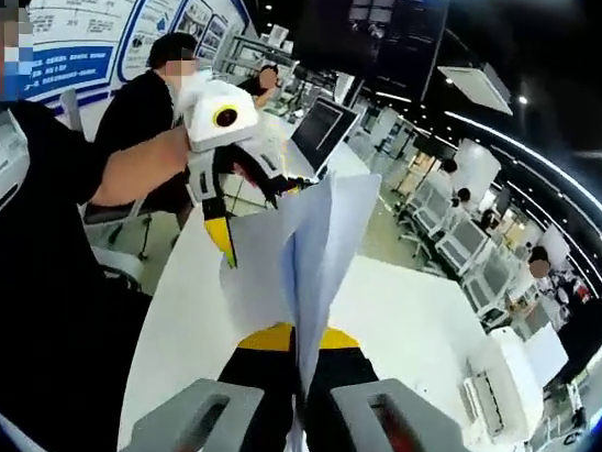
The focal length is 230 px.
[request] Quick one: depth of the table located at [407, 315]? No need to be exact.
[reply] 0.60 meters.
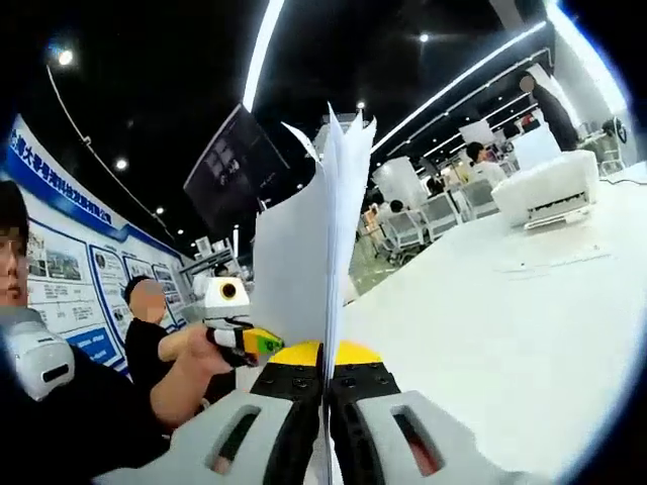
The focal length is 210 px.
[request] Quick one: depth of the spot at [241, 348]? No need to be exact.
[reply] 0.21 meters.
